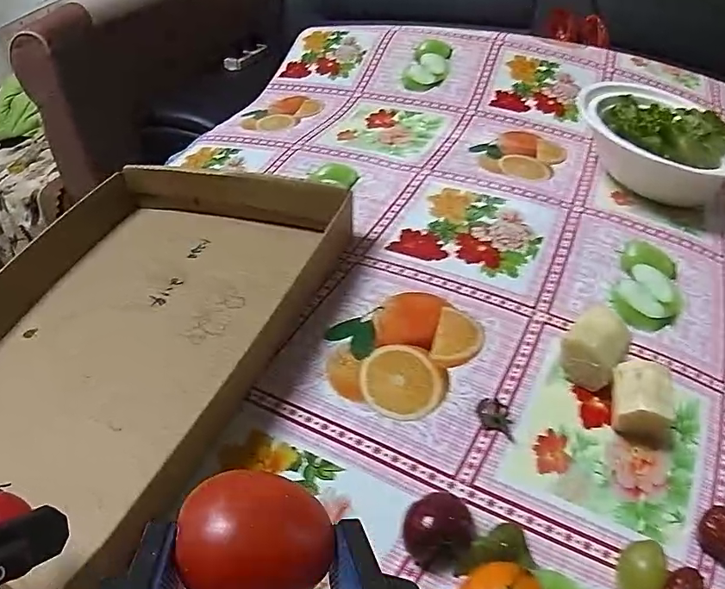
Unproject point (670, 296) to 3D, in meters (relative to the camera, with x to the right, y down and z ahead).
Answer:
(0.197, -0.009, 0.299)

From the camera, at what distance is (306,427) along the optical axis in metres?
0.245

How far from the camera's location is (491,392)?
0.255 metres

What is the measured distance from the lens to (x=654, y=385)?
21.7 cm

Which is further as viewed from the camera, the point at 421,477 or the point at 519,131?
the point at 519,131

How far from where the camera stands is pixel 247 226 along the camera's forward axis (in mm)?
376

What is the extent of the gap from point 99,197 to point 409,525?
0.342 meters

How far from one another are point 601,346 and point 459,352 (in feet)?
0.248

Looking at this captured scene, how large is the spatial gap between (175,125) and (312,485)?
1.333m

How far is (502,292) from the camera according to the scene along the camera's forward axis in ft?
1.016

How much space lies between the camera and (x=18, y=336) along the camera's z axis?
30.4 centimetres

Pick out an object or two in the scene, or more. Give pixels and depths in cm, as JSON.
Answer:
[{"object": "dark plum", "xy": [436, 522], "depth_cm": 18.3}, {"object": "armchair", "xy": [143, 37], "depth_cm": 129.2}, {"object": "tray", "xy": [109, 365], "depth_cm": 27.7}, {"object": "green grape", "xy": [640, 569], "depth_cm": 16.4}]

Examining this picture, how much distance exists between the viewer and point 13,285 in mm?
314

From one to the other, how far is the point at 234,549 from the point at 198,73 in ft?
5.495

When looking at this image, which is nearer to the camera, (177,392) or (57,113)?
(177,392)

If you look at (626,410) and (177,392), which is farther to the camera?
(177,392)

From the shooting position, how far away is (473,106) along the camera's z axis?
496mm

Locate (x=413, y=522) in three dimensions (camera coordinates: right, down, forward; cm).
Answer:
(2.1, 8.4, 18.6)
